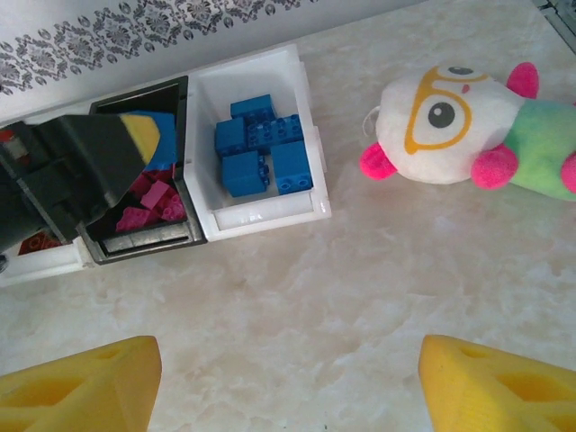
farther target (the spot at 450,138, the spot at 202,175) ... The spot at 202,175.
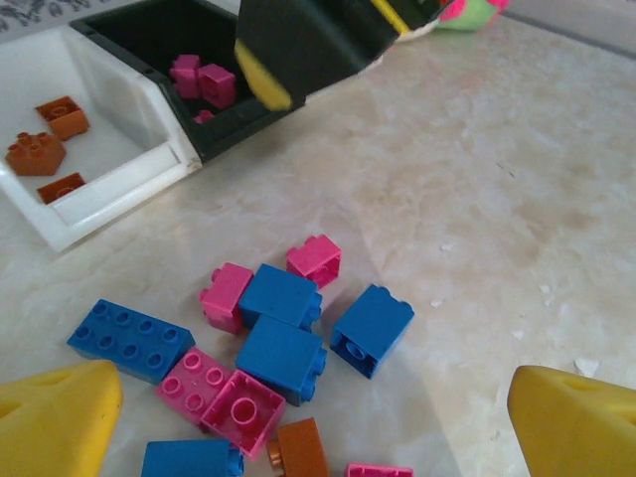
farther target (the spot at 446,166, the spot at 103,328) ... The spot at 446,166.
